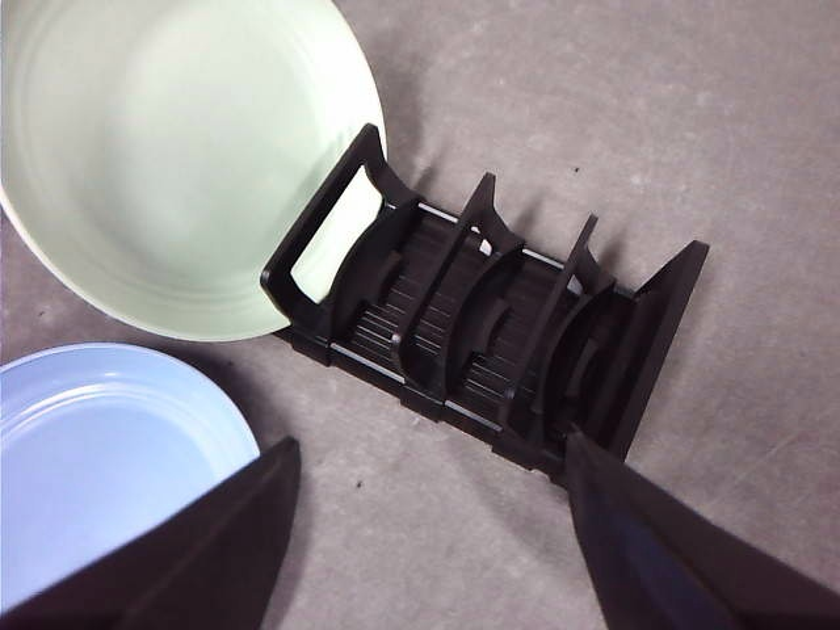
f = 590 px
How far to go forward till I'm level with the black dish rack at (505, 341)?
20.0 centimeters.
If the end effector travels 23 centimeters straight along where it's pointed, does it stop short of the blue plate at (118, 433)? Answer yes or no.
No.
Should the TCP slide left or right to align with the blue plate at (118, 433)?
Left.
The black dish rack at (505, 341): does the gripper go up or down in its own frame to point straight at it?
Down.
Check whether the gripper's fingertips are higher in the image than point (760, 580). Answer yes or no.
Yes.
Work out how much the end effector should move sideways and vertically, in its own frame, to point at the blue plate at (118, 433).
Left by 16.8 centimeters; down by 10.4 centimeters.
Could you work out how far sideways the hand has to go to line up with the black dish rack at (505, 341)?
Right by 4.2 centimeters.
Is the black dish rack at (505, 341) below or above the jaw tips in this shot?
Above.
